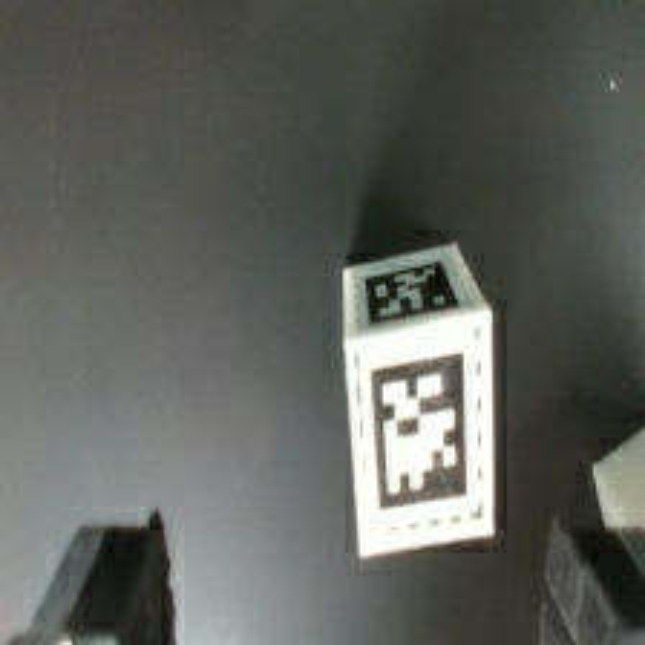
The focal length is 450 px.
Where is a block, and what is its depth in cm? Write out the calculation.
Position in the image: (418, 326)
Edges: (350, 403), (491, 398)
Size in the image = sqrt((491 - 350)^2 + (403 - 398)^2) = 141 px
Actual size: about 3.0 cm
Distance from the camera = focal length * actual size / size in the image = 450 * 3.0 / 141 = 9.6 cm
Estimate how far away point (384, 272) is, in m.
0.118
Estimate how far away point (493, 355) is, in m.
0.128
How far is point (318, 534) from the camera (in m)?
0.140
